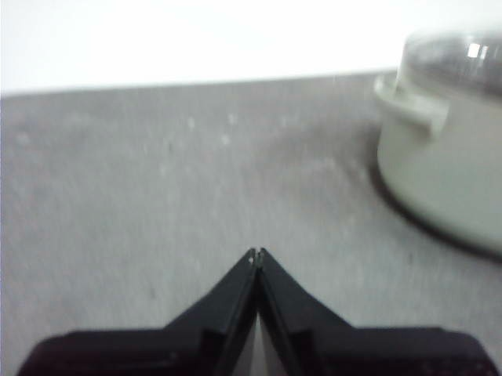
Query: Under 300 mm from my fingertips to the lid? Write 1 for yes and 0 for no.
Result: 0
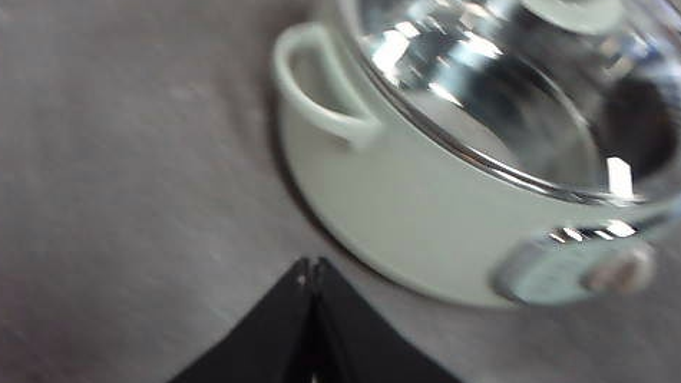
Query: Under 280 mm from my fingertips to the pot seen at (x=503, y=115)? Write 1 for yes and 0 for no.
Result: 0
